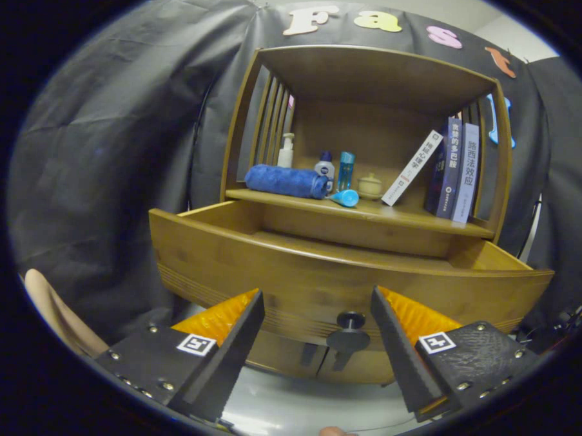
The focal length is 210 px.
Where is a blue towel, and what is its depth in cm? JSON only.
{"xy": [294, 182], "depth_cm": 41.3}
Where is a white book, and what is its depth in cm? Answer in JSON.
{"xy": [468, 167], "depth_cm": 36.1}
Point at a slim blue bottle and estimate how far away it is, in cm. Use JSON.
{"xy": [349, 158], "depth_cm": 57.6}
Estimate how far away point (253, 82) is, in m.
0.363
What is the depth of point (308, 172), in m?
0.432
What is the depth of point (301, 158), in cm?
69.4
